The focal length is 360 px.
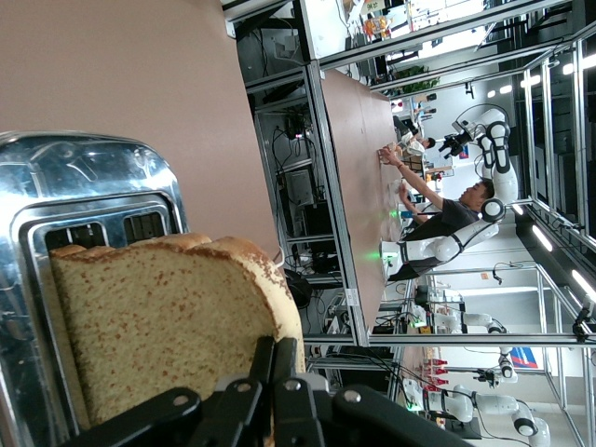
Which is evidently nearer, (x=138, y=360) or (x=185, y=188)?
(x=138, y=360)

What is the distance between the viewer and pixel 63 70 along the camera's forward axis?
40.2cm

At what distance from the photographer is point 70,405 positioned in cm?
19.3

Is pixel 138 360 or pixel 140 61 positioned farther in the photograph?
pixel 140 61

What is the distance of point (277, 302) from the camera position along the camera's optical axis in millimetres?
153

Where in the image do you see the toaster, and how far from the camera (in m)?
[84, 177], 0.214 m

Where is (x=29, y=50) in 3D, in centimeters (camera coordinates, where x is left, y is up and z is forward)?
(28.0, 18.0, 36.9)

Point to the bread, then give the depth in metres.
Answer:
(158, 312), 0.174 metres

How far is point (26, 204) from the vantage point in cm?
18.3

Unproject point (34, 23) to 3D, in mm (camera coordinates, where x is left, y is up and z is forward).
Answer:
(280, 213, 378)

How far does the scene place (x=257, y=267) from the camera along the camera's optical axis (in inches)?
6.12

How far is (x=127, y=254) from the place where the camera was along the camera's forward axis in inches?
6.89

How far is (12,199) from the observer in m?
0.177

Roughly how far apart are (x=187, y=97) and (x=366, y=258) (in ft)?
4.180

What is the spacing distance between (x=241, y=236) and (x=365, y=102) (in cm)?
169.7

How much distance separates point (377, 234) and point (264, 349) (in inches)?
75.15

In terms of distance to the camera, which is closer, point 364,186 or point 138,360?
point 138,360

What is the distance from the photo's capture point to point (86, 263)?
0.185m

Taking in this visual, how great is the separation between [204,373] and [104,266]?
74mm
